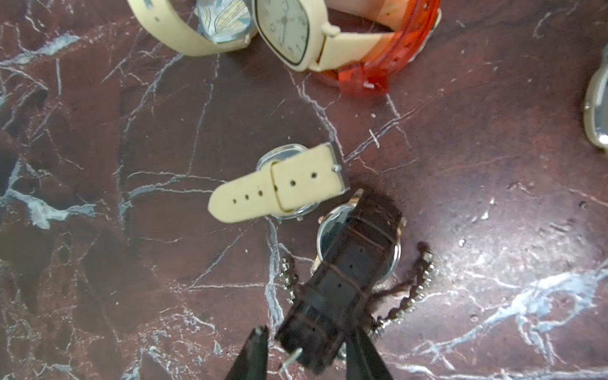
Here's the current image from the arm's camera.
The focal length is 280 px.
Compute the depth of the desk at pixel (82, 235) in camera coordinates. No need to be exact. 20 cm.
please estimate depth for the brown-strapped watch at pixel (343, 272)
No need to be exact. 9 cm.
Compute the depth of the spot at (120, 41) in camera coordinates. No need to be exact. 17 cm.
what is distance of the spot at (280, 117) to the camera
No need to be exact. 14 cm.
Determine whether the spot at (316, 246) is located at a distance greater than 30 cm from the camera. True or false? False.
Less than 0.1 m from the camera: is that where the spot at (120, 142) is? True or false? False.
